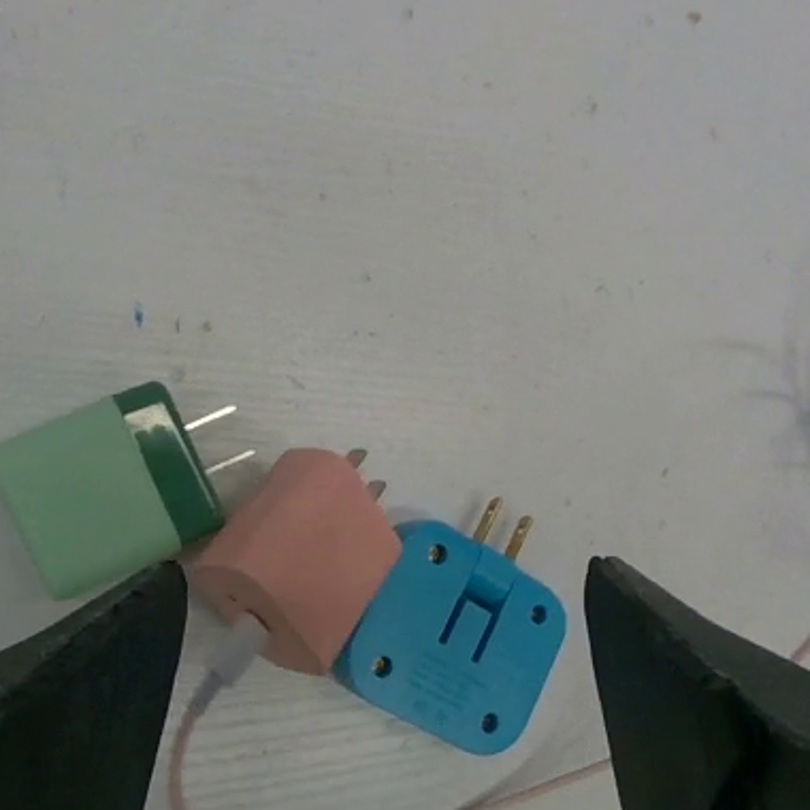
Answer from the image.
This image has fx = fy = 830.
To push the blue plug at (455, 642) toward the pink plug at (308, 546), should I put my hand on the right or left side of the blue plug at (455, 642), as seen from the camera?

Right

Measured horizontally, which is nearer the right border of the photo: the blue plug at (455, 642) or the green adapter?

The blue plug

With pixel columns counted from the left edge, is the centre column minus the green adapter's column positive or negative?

Positive

